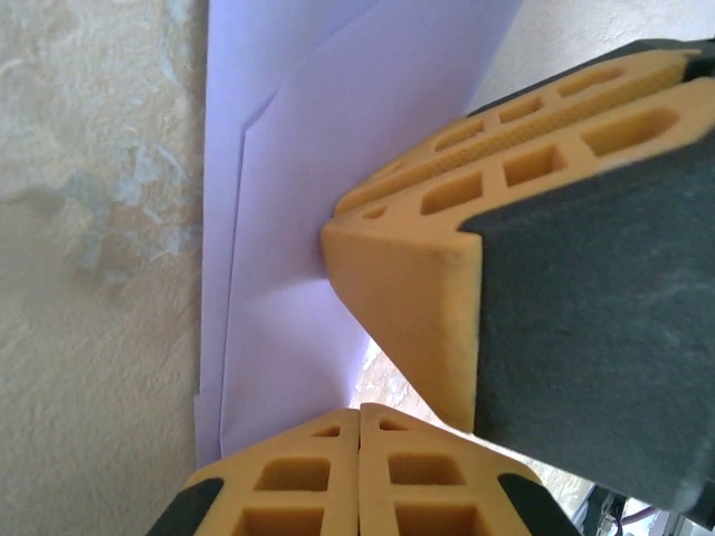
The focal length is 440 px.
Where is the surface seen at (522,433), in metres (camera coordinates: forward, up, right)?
(0.064, -0.025, 0.025)

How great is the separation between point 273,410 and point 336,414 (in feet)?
0.05

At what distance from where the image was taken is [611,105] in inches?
2.67

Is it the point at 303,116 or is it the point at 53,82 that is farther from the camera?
the point at 303,116

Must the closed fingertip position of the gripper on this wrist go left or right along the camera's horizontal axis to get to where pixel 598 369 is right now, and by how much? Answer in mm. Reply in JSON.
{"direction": "right", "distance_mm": 30}

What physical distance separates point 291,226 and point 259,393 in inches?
1.35

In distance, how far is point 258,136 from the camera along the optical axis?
0.236ft

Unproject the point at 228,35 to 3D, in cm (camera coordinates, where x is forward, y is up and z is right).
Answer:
(6.4, 3.4, -1.8)

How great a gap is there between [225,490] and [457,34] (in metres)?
0.10

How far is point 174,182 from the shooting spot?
0.213 feet

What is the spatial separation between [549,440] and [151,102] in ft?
0.24

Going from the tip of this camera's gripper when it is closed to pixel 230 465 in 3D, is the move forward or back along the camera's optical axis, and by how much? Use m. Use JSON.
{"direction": "back", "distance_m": 0.026}

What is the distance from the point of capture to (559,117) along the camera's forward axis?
0.232 feet

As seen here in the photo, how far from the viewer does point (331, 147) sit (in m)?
0.08

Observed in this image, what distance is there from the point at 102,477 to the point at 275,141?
0.06 meters

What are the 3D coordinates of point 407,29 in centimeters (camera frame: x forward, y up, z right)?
(8.7, 4.7, 1.1)

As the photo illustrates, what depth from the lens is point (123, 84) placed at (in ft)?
0.19

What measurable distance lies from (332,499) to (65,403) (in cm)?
4.1

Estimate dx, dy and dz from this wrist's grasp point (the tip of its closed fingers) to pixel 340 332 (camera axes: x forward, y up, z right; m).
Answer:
(0.005, 0.019, -0.004)

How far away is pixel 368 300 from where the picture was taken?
0.248 ft

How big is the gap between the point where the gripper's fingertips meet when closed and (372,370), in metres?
0.02

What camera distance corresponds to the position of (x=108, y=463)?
0.230ft

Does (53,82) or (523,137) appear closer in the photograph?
(53,82)

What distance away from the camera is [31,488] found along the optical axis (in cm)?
6.3
